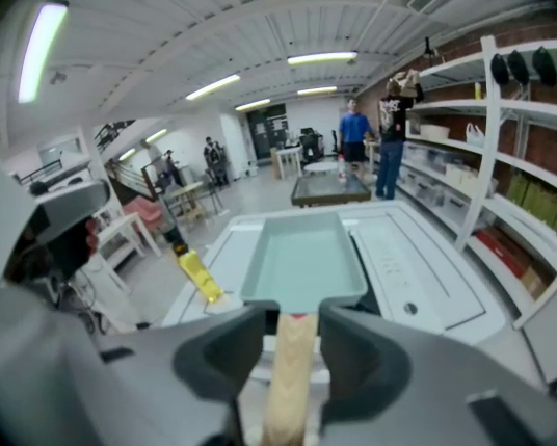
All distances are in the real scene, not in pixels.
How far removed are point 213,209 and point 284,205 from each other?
1.730 m

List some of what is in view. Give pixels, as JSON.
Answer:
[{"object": "light grey-green rectangular metal pan", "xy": [303, 256]}]

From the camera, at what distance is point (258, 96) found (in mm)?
5072

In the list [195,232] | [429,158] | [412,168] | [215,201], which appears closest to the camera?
[429,158]

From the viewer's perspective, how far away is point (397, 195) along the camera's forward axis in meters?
2.245

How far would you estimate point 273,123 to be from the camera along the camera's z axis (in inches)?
234.73

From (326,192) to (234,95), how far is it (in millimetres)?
5760

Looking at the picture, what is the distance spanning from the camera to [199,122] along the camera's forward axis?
4.948 m

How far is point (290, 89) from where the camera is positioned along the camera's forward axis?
15.821 ft

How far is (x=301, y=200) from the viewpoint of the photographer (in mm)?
1213

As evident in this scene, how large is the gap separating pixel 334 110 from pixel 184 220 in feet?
21.922

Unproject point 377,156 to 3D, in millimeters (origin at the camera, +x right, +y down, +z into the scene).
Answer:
(3072, -2139, 4147)

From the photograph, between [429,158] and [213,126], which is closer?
[429,158]

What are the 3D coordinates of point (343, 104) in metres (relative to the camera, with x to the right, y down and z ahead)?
(2.559, -4.919, 5.228)

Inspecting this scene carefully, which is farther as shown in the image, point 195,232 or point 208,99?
point 208,99

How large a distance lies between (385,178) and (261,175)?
436.6cm

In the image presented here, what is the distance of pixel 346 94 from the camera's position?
4.896 metres

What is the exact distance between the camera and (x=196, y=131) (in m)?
5.124
